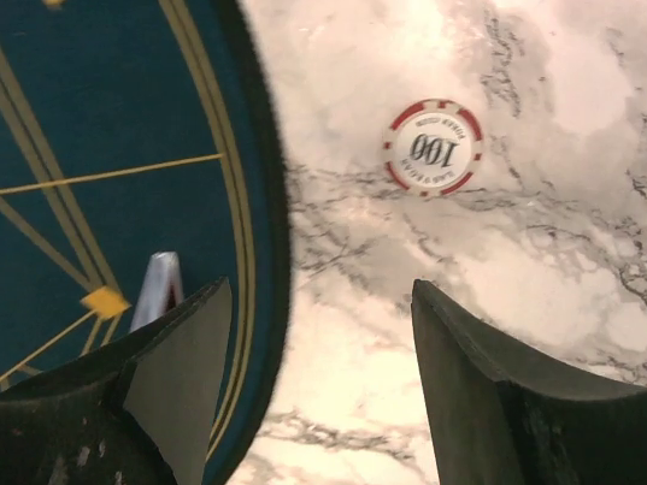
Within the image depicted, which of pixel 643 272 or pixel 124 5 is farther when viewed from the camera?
pixel 643 272

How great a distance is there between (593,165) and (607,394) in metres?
0.185

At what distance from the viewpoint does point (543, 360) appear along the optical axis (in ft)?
0.269

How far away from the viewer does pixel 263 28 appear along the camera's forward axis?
18.0cm

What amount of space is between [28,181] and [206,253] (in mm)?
84

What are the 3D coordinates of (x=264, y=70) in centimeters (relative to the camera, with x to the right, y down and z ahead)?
(-2.3, -6.9, 18.7)

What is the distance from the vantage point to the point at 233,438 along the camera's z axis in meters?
0.274

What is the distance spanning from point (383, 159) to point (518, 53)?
66mm

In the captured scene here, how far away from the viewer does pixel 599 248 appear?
212 mm

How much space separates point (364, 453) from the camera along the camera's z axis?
0.280 metres

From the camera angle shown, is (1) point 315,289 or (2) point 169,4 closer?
(2) point 169,4

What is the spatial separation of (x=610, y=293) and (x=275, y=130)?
175mm

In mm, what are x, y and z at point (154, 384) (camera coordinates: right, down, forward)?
(-31, 26, 89)

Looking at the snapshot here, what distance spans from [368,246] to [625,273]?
123 millimetres

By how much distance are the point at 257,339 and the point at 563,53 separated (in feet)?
0.614

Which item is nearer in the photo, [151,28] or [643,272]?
[151,28]

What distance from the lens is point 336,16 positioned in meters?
0.176

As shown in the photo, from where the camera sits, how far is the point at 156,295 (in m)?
0.210

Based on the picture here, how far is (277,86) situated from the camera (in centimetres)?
18.9

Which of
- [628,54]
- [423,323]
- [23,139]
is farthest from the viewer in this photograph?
[23,139]

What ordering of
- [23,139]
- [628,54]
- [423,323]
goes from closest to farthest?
[423,323], [628,54], [23,139]

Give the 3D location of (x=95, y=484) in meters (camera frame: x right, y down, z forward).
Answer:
(-0.033, 0.035, 0.070)

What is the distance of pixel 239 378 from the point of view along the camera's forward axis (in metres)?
0.253
